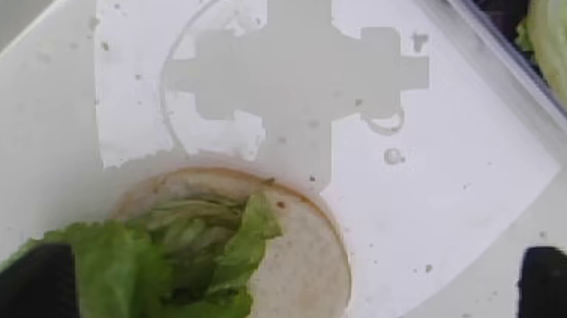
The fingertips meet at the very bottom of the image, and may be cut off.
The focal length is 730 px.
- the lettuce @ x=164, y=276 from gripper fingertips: 11.6 cm
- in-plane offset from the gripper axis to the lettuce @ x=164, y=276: 4.1 cm to the left; 5.9 cm down
